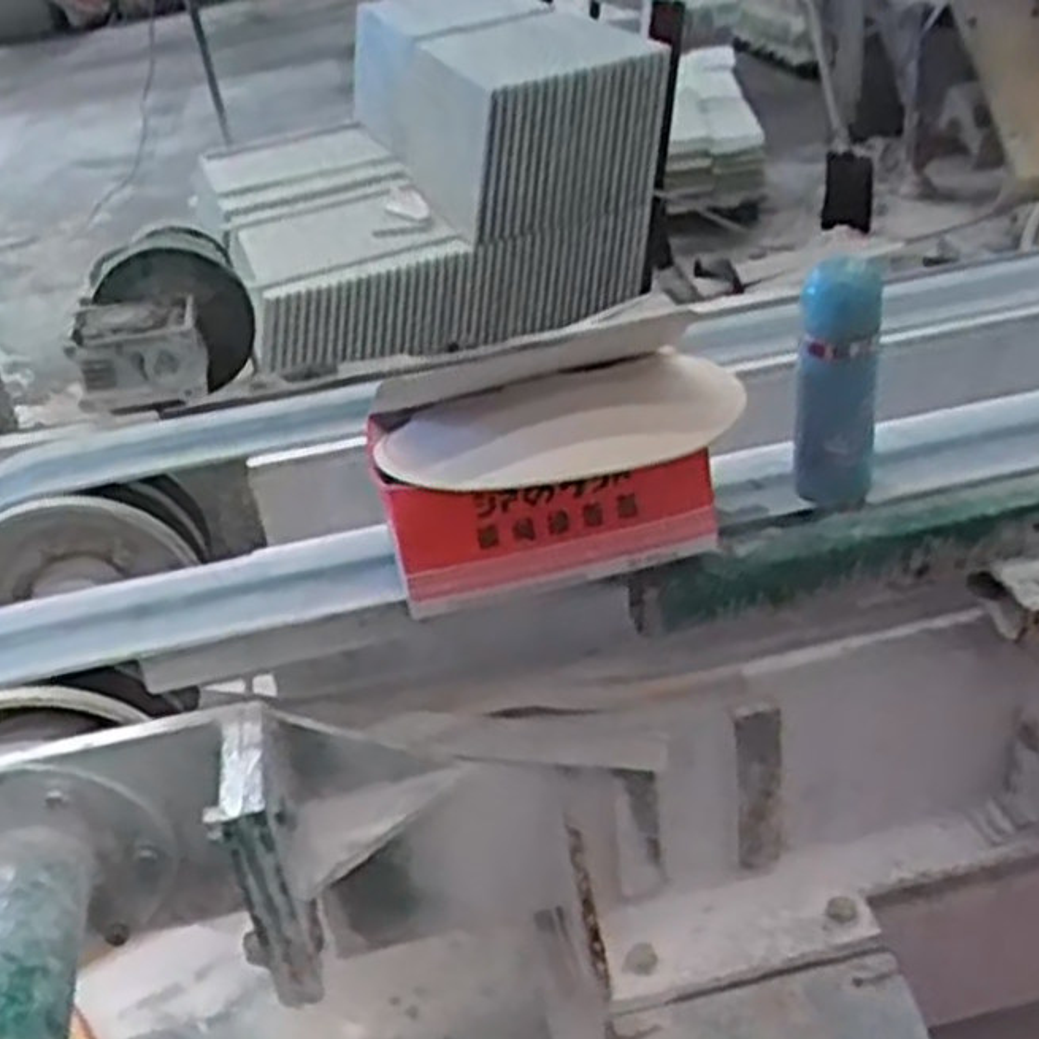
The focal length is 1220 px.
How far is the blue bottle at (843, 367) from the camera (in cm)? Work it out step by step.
Edge pixels: (843, 256), (831, 509)
Real size ≈ 20.8 cm
Apparent size = √((843 - 831)² + (509 - 256)²) = 253 px
Depth = focal length · real size / apparent size = 1220 · 20.8 / 253 = 100.3 cm
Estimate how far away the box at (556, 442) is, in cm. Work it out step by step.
Edge pixels: (378, 494), (746, 398)
Real size ≈ 30.0 cm
Apparent size = √((746 - 378)² + (494 - 398)²) = 380 px
Depth = focal length · real size / apparent size = 1220 · 30.0 / 380 = 96.3 cm
